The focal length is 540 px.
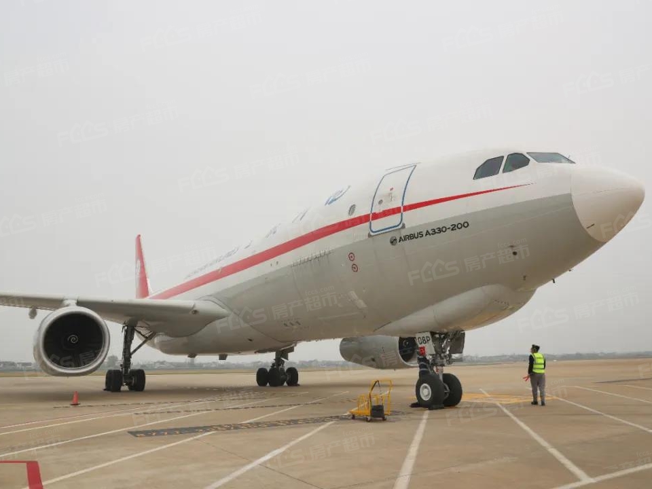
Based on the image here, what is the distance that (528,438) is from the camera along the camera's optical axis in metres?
6.57

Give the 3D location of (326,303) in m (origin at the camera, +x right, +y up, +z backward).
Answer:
(0.01, -1.27, -11.62)

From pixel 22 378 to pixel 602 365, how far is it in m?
50.9

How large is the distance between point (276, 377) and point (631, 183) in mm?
14834

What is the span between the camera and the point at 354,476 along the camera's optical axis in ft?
15.1

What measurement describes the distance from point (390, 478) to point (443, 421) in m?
4.04

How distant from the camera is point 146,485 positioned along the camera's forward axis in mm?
4261

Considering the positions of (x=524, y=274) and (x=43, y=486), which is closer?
(x=43, y=486)

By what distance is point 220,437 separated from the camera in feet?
22.3

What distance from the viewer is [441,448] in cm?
590

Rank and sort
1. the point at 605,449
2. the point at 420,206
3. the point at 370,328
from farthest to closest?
the point at 370,328, the point at 420,206, the point at 605,449

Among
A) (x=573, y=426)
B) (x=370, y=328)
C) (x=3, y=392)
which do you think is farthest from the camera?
(x=3, y=392)

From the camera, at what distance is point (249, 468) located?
192 inches

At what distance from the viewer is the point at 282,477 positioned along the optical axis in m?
4.54

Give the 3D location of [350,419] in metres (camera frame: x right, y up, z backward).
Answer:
(0.39, -2.83, -8.80)

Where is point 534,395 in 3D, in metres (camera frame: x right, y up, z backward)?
(4.25, -3.09, -11.21)

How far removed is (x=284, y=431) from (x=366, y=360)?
8747 mm

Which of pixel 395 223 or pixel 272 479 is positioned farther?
pixel 395 223

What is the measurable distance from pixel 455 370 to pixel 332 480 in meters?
40.5

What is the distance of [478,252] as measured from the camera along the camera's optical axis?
884 cm

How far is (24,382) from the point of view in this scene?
31.5 m

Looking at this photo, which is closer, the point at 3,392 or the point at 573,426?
the point at 573,426

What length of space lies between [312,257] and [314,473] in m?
7.11
